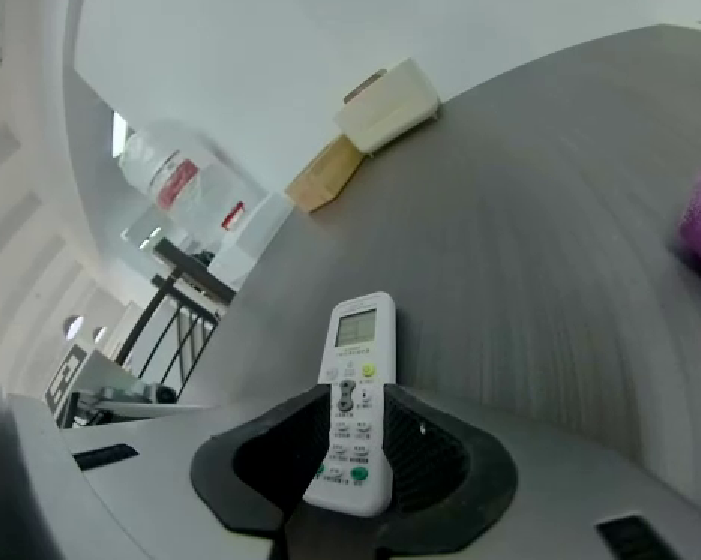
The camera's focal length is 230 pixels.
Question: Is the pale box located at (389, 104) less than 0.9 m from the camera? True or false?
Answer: True

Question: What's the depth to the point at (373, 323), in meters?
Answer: Approximately 0.142 m

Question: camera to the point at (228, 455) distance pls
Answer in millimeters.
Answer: Approximately 50 mm

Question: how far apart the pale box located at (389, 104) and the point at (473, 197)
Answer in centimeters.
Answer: Approximately 32.7 cm

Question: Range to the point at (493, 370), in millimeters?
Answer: Approximately 99 mm

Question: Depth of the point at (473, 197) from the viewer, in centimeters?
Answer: Approximately 18.4 cm

